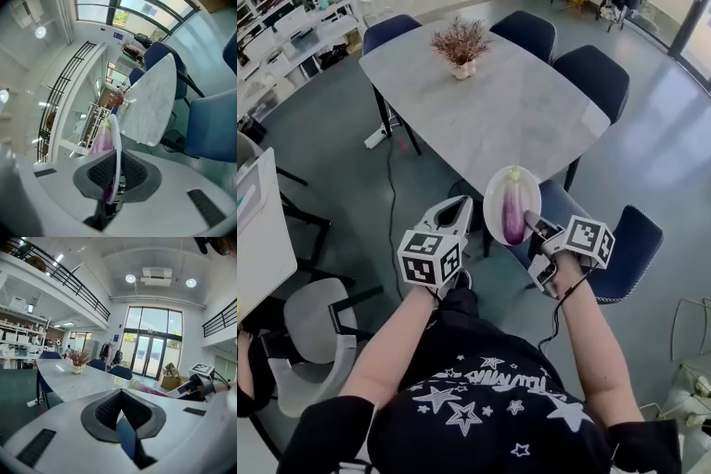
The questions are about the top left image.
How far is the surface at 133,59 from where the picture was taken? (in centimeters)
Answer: about 259.2 centimeters
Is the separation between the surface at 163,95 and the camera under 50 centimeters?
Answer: yes
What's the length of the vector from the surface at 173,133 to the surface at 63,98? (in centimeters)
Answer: about 350.8 centimeters
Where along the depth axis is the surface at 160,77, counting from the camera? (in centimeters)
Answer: about 36.3 centimeters
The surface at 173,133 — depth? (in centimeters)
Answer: about 61.9 centimeters
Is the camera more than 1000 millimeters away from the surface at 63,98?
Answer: yes
